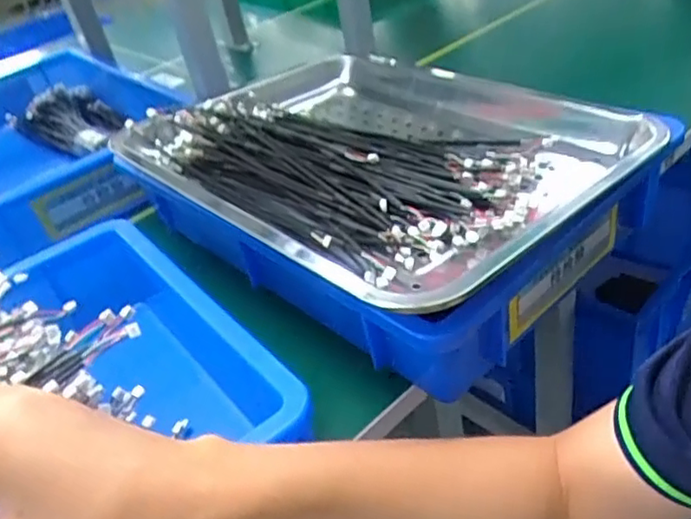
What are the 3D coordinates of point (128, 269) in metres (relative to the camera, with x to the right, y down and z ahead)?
(-0.173, 0.008, 0.517)

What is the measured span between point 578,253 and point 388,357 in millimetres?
155

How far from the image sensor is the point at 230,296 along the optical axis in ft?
1.808

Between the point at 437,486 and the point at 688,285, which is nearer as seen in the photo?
the point at 437,486

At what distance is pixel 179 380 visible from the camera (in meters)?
0.480

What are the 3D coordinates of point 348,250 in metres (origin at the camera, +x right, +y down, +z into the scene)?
(0.002, -0.006, 0.405)

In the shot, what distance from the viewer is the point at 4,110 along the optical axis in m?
0.962

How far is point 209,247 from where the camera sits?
0.577m

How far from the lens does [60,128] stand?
35.29 inches

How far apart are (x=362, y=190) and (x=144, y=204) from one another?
0.966 feet

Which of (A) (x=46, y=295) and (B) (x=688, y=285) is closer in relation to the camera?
(A) (x=46, y=295)

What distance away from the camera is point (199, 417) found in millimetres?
452

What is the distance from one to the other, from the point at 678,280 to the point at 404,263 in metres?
0.663

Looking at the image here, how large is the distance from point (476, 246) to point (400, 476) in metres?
0.159

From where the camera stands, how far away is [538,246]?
36.7 centimetres

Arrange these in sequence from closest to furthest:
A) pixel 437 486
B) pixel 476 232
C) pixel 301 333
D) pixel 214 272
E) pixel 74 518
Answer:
pixel 74 518, pixel 437 486, pixel 476 232, pixel 301 333, pixel 214 272

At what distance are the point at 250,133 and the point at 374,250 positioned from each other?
0.610 feet

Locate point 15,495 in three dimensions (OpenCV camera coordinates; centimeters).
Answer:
(-12.0, 8.6, 23.8)

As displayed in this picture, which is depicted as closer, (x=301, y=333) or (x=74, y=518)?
(x=74, y=518)

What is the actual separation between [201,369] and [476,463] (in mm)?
230

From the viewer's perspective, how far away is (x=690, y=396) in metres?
0.267

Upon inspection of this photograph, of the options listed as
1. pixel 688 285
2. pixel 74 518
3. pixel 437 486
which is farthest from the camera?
pixel 688 285

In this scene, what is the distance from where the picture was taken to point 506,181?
0.433 m
